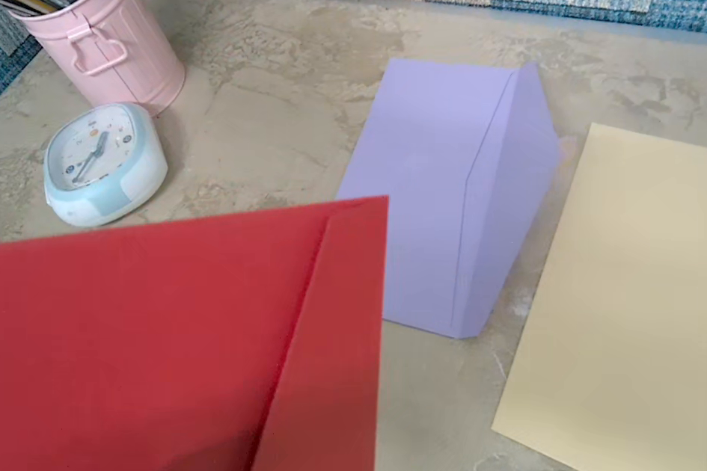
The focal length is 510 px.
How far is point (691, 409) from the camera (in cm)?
27.0
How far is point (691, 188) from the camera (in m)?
0.333
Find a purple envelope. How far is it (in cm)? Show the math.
Location: (455, 149)
Edges: (354, 149), (532, 220)
Size in pixels = √((532 - 354)² + (220 - 149)²) = 192 px
Physical size ≈ 14.4 cm
Depth = focal length · physical size / size in pixels = 510 · 14.4 / 192 = 38.2 cm
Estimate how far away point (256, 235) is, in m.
0.099
